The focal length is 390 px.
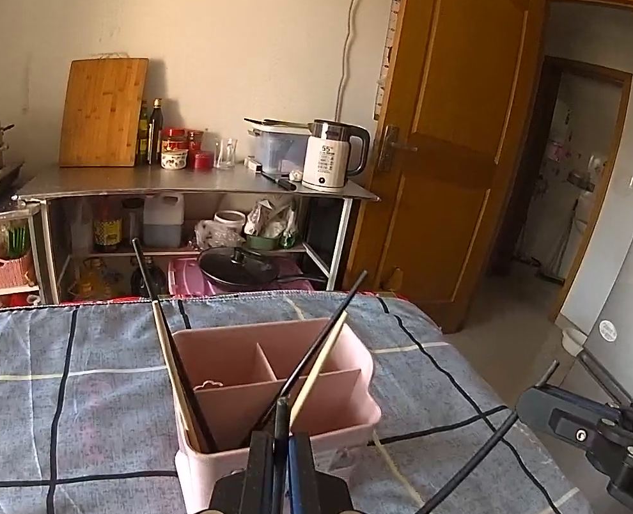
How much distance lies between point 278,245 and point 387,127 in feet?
2.179

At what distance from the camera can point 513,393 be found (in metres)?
1.685

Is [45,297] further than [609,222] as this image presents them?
No

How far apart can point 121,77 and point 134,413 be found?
1.361 metres

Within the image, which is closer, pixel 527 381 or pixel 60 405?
pixel 60 405

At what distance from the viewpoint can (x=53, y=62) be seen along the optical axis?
114.6 centimetres

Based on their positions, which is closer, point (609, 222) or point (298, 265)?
point (298, 265)

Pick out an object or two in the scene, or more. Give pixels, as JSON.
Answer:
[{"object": "pink caddy", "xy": [218, 470]}]

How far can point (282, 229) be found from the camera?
1655 millimetres

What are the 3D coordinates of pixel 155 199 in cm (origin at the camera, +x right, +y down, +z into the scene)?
(-60.7, -24.3, 141.6)

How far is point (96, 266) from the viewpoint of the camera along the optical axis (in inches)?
54.82

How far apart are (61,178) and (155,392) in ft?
3.576

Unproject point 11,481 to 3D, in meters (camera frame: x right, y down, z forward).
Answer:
(-0.276, 0.186, 0.229)

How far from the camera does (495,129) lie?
1.592m

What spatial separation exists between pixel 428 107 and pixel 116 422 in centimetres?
148.7

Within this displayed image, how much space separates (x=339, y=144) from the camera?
1.267 m

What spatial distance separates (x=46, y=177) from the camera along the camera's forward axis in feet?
3.627

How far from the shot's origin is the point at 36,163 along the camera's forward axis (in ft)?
4.134
